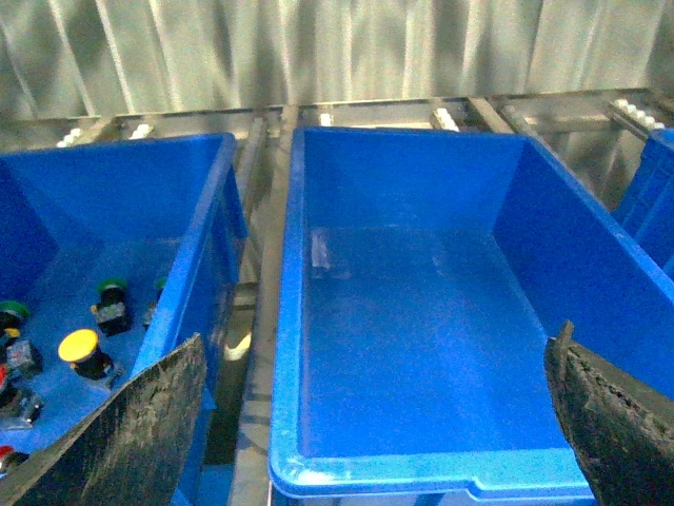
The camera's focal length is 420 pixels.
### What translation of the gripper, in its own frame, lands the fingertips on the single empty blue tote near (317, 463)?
Left by 1.9 centimeters, down by 14.1 centimeters, forward by 6.6 centimeters

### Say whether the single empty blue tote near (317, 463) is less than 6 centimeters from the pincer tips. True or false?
False

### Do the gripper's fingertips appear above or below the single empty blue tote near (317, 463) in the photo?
Above

